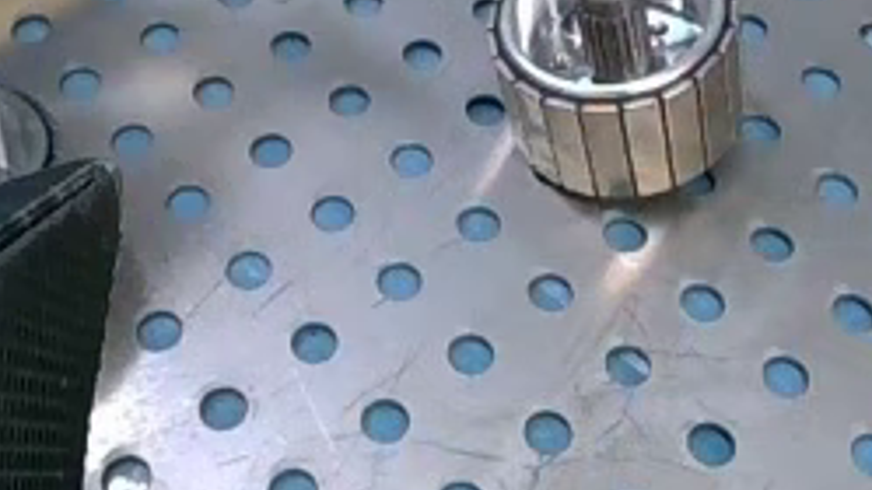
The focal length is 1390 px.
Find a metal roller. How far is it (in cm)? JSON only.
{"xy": [618, 29], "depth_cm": 19.1}
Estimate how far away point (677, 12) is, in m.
0.20
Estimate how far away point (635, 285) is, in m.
0.19
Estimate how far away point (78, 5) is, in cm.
22.7
